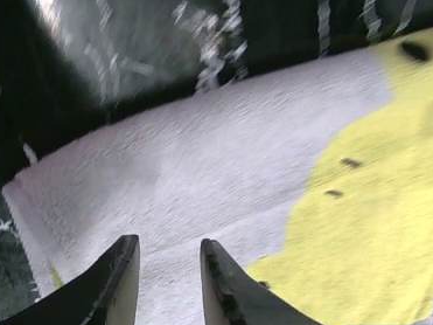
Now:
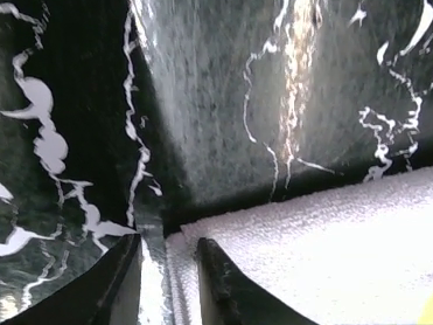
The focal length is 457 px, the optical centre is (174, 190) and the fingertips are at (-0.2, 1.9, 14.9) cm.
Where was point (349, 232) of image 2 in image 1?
[191, 150]
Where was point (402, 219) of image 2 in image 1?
[238, 131]
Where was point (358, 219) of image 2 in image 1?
[197, 136]
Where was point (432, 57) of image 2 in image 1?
out of view
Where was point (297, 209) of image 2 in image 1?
[131, 133]
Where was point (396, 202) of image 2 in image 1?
[229, 115]
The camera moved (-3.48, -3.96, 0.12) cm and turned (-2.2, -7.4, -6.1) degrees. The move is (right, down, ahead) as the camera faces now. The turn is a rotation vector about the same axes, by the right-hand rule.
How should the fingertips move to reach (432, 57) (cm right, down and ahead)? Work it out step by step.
Same point in image 1: out of view, so can't triangulate
Estimated depth ≈ 14.6 cm
Right of the camera ≈ 8.4 cm
Down from the camera ≈ -4.3 cm
Offset = (right, down, depth) − fingertips = (8.4, -4.3, 14.6) − (-0.2, 1.9, 14.9) = (8.6, -6.2, -0.3) cm
Between the fingers? no
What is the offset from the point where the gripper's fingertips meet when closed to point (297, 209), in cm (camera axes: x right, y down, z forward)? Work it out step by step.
Same point in image 1: (131, 133)
Lens distortion: small
Corrected for the turn = (131, 133) rotated by (2.2, 7.4, 6.1) degrees = (197, 114)
Parallax in x = 197 − 297 = -100 px
Pixels from centre = 197 − 174 = 23 px
Depth = (focal length × move right − pixels from centre × move ahead) ÷ parallax = (457 × (-3.48) − 23 × 0.12) ÷ (-100) = (-1590.36 − 2.76) ÷ (-100) = -1593.12 ÷ (-100) = 15.9 cm
Right of the camera = (x − centre x) × depth ÷ focal length = (297 − 174) × 15.9 ÷ 457 = 4.3 cm
Down from the camera = (y − centre y) × depth ÷ focal length = (209 − 190) × 15.9 ÷ 457 = 0.7 cm
Offset = (right, down, depth) − fingertips = (4.3, 0.7, 15.9) − (-0.2, 1.9, 14.9) = (4.5, -1.2, 1.0) cm
Between the fingers? no
